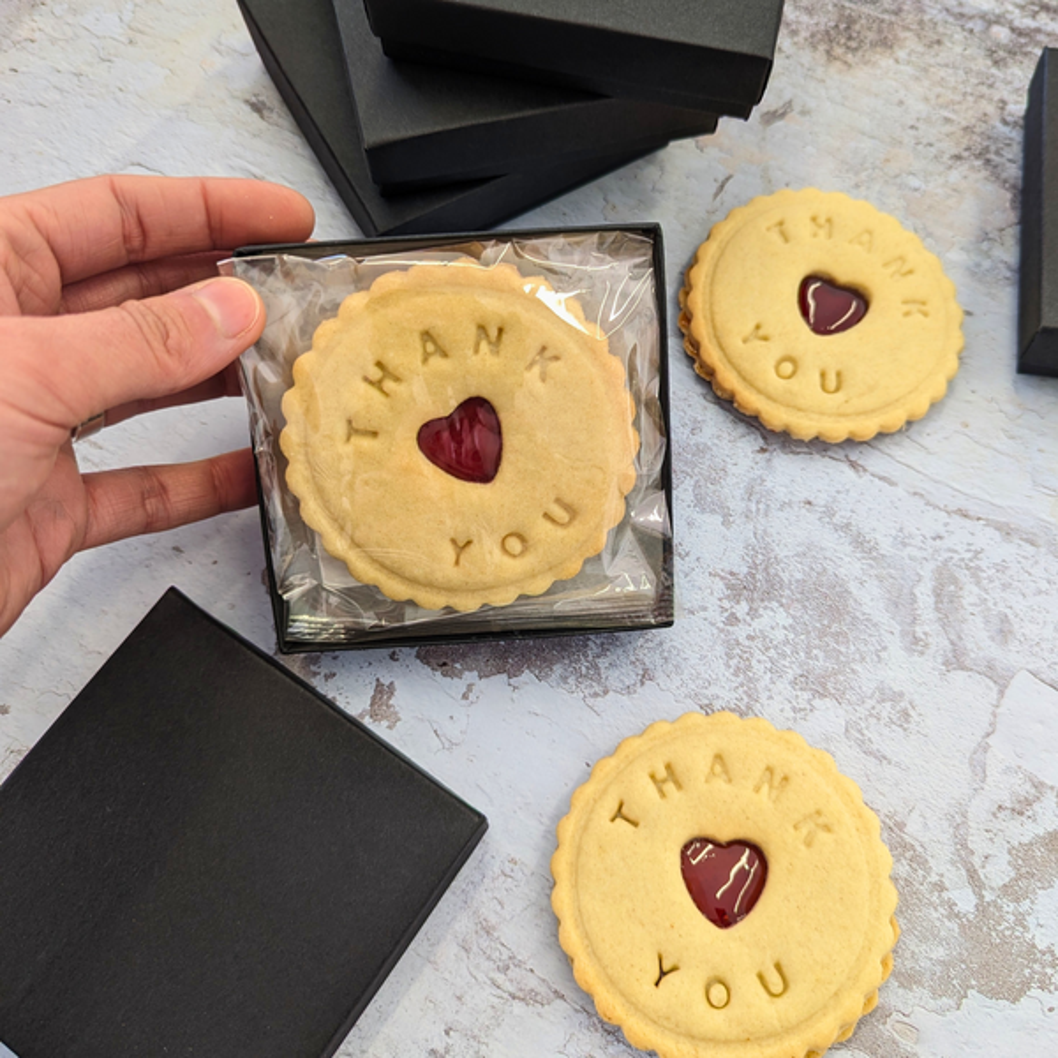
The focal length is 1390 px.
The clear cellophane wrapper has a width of 8.9 centimeters.
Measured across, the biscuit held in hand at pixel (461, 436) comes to 7.4 centimeters.
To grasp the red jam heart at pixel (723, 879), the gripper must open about 1.8 centimeters.
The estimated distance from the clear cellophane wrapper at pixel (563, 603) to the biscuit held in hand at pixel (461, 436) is 4.4 centimeters.
